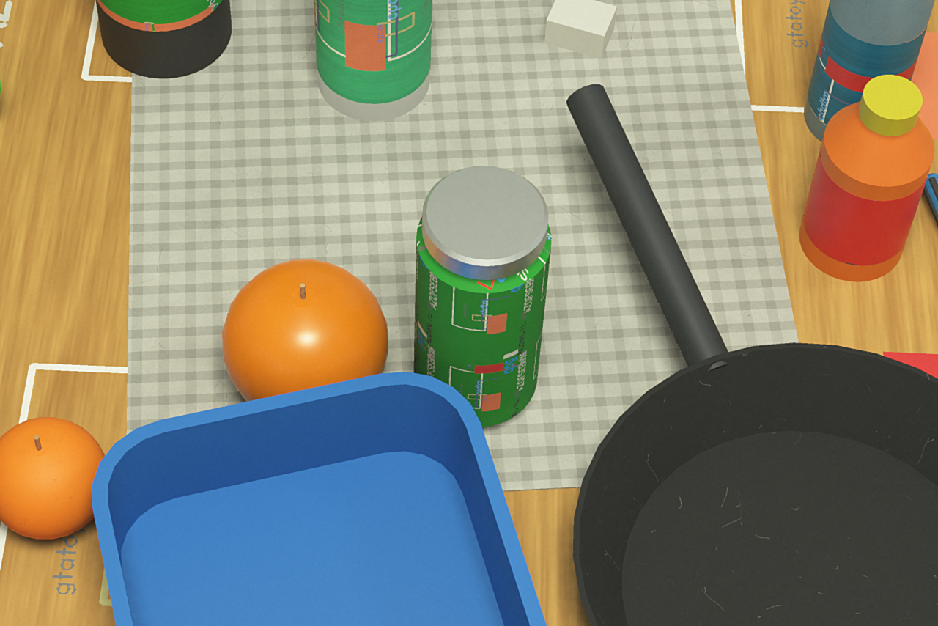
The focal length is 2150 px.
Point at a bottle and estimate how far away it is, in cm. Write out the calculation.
Location: (868, 182)
Edges: (817, 161), (921, 194)
Size in the image = sqrt((921 - 817)^2 + (194 - 161)^2) = 109 px
True size: about 5.6 cm
Depth = focal length * true size / size in the image = 2150 * 5.6 / 109 = 110.5 cm
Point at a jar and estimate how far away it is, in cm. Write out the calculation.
Location: (482, 288)
Edges: (415, 289), (544, 302)
Size in the image = sqrt((544 - 415)^2 + (302 - 289)^2) = 130 px
True size: about 6.2 cm
Depth = focal length * true size / size in the image = 2150 * 6.2 / 130 = 102.5 cm
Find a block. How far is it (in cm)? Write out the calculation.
Location: (581, 26)
Edges: (548, 15), (612, 33)
Size in the image = sqrt((612 - 548)^2 + (33 - 15)^2) = 66 px
True size: about 3.8 cm
Depth = focal length * true size / size in the image = 2150 * 3.8 / 66 = 123.8 cm
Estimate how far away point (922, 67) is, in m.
1.260
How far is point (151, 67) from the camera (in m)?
1.227
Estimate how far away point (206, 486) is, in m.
1.071
